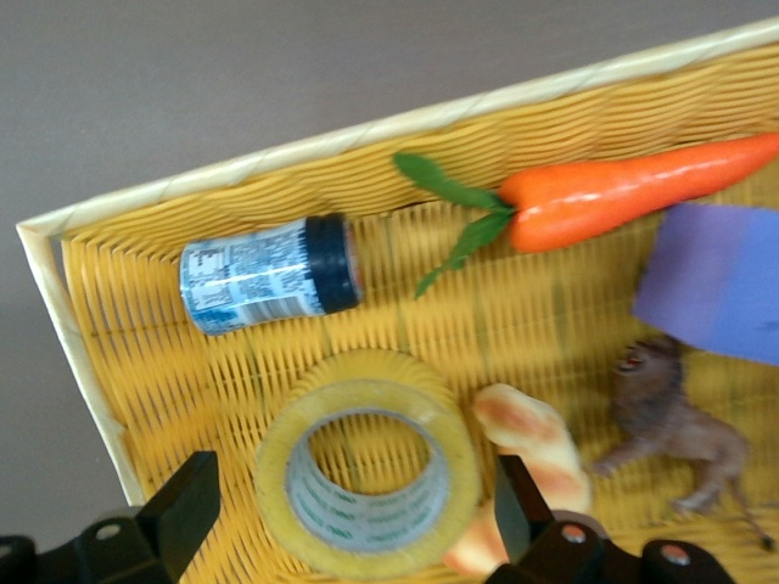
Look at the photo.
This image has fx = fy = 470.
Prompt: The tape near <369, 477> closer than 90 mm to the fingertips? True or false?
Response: False

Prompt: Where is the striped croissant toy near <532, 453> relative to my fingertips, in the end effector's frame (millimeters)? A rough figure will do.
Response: 85 to the right, then 34 down, then 80 forward

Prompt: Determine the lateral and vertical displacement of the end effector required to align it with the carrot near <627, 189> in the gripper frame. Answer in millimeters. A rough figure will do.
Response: 121 to the right, then 102 up

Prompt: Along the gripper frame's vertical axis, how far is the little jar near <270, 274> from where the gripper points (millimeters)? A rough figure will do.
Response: 62 up

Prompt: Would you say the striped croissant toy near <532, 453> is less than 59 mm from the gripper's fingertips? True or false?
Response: False

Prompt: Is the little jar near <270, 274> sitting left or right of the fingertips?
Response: left

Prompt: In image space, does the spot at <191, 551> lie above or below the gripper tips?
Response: Below

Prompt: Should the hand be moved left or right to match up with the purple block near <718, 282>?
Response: right

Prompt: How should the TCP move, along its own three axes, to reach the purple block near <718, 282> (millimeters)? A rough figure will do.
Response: 149 to the right, then 60 up, then 39 forward

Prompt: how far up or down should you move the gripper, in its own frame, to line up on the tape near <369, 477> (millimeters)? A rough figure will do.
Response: 68 down

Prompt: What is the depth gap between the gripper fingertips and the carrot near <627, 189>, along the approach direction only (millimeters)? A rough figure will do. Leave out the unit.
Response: 66

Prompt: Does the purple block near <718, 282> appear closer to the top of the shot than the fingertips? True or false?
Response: True

